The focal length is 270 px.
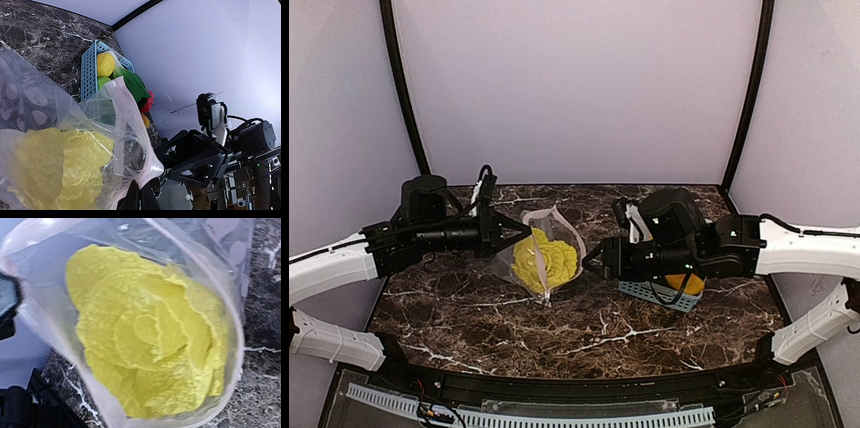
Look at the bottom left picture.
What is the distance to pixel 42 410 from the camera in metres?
0.494

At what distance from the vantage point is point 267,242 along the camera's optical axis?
0.346m

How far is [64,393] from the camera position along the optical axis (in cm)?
56.2

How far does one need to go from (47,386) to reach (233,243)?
0.511 meters

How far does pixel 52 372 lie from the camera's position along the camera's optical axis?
2.060 feet

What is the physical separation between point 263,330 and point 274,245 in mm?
126

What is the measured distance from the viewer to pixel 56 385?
1.944 feet

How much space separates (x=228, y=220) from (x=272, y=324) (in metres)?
0.197

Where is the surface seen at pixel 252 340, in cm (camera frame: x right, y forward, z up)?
(13.8, 31.6, -2.1)

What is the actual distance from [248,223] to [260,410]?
0.278 meters

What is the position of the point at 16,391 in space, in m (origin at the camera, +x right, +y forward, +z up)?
(-0.231, 0.454, -0.122)

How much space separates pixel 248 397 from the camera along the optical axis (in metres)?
0.293

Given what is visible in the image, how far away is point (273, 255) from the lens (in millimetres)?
333

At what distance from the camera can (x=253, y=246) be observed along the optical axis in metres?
0.361

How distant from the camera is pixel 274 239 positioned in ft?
1.112

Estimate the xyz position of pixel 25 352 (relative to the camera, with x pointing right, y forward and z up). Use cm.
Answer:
(-30.7, 67.9, -7.4)
